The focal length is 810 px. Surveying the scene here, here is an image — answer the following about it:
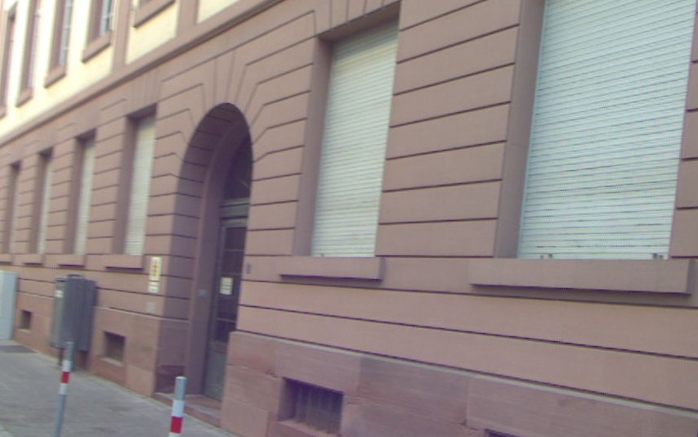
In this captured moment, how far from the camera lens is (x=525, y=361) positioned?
18.6 feet

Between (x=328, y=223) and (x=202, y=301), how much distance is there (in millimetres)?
3355

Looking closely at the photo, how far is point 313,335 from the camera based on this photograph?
7.68 m

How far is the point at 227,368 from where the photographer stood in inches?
408

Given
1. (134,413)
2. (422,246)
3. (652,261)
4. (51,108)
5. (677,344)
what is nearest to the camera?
(677,344)

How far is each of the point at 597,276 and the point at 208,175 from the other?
6.70 metres

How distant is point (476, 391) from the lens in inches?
232

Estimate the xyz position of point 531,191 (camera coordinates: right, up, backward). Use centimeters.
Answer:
(129, 17, -616)

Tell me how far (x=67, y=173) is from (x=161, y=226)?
5016mm

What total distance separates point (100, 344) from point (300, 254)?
562 cm

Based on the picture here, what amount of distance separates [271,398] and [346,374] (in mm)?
1293

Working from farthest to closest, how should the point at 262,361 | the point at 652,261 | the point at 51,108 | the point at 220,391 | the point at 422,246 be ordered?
the point at 51,108 > the point at 220,391 > the point at 262,361 > the point at 422,246 > the point at 652,261

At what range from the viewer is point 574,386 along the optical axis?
17.5 ft

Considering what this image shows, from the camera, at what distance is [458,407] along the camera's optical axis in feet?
19.7

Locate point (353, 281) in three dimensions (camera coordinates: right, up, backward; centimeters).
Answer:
(3, -54, -729)

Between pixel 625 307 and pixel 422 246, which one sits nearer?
pixel 625 307

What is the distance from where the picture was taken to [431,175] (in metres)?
6.70

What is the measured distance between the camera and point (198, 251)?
1091cm

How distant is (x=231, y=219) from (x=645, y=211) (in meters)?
6.33

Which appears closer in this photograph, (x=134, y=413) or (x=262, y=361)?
(x=262, y=361)

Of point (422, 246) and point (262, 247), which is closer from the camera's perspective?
point (422, 246)

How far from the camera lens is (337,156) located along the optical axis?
826cm

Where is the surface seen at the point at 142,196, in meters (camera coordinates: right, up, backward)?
(-3.21, 0.34, -12.33)
